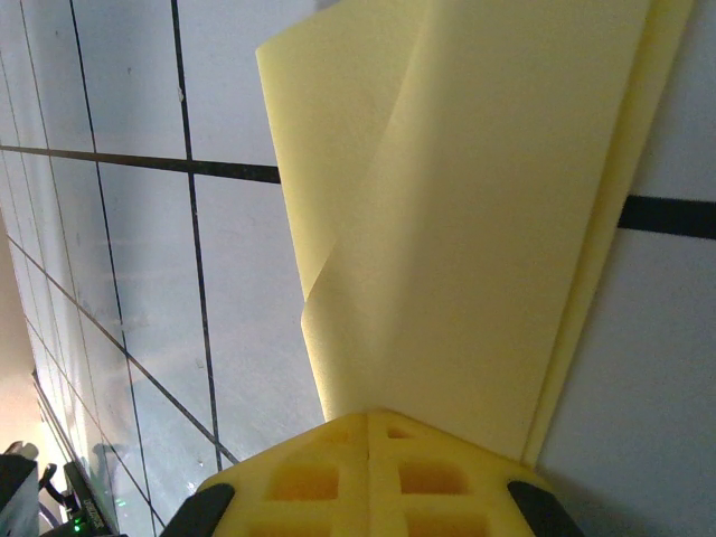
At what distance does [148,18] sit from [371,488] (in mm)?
147

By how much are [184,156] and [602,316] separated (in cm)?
12.4

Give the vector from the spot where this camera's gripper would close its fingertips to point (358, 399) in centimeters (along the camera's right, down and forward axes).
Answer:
(-0.2, -0.7, 0.3)

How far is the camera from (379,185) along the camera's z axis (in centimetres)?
8.0

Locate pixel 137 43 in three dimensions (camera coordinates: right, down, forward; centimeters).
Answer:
(-7.3, -7.6, 14.5)

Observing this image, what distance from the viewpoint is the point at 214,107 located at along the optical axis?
0.385ft

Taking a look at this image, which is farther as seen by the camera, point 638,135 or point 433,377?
point 433,377

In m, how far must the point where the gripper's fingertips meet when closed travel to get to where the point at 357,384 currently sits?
0.011

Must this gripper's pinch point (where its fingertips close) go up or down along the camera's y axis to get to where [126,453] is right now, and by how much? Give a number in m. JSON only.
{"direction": "down", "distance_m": 0.081}

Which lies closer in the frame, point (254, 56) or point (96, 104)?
point (254, 56)

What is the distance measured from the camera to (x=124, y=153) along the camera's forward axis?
0.174m

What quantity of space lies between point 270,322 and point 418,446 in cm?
5.8

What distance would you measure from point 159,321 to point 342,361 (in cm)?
11.8

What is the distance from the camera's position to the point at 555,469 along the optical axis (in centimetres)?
6.6

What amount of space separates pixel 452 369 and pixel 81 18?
206 mm

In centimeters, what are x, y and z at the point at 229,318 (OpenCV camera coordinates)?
(-3.9, 1.4, 13.5)

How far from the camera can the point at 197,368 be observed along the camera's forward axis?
0.163 meters

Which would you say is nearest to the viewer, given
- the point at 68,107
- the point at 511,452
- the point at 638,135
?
the point at 638,135

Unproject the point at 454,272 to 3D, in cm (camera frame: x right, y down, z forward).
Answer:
(1.6, 0.0, 7.2)

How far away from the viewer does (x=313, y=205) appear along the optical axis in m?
0.094

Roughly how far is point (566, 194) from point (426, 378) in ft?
0.134

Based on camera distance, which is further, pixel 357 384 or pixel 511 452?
pixel 357 384

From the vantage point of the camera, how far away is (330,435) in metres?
0.079

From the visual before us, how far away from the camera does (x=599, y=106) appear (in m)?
0.053

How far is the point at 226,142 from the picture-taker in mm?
116

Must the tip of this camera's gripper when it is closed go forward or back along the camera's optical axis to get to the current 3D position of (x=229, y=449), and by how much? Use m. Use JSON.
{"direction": "forward", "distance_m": 0.063}

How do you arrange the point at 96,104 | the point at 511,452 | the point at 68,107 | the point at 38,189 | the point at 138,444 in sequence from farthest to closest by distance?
the point at 38,189 > the point at 138,444 > the point at 68,107 > the point at 96,104 > the point at 511,452
